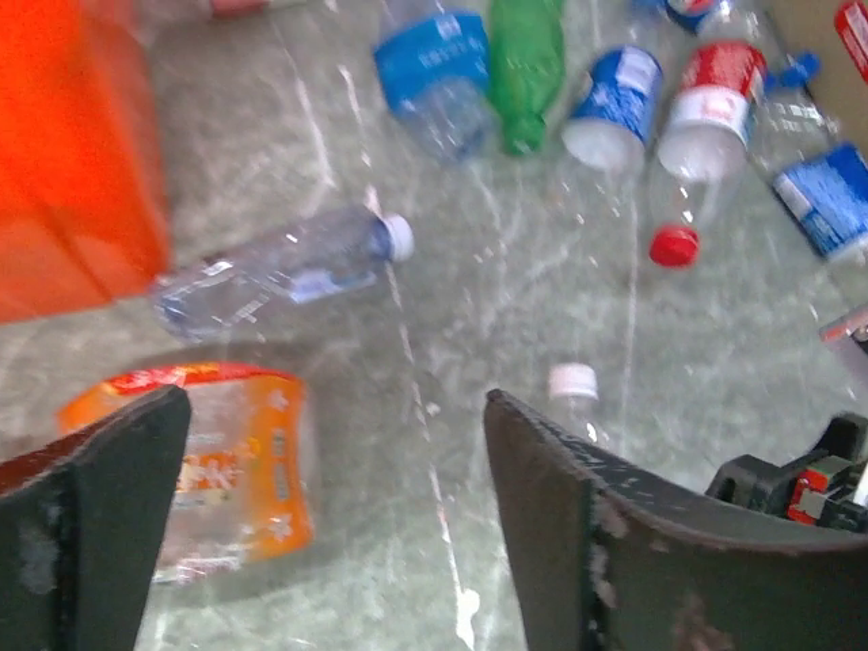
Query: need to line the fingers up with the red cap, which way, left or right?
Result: right
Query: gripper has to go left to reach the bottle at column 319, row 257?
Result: Yes
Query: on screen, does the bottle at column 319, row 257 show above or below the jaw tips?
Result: Above
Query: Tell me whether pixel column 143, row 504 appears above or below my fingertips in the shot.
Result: Below
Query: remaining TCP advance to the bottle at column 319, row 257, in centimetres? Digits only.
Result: 19.7
